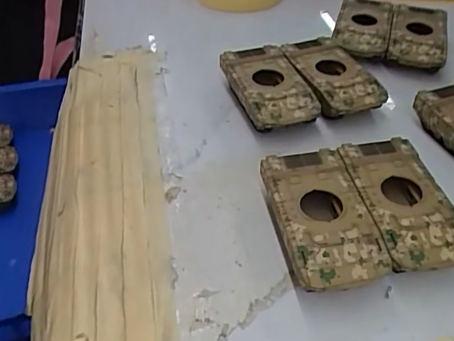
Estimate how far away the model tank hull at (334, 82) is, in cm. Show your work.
Endpoints: (280, 46), (386, 102)
Actual span ≈ 9.6 cm
Span in the image = √((386 − 280)² + (102 − 46)²) = 120 px
Focal length ≈ 500 px
Depth = focal length × actual span ÷ span in the image = 500 × 9.6 ÷ 120 = 40.0 cm
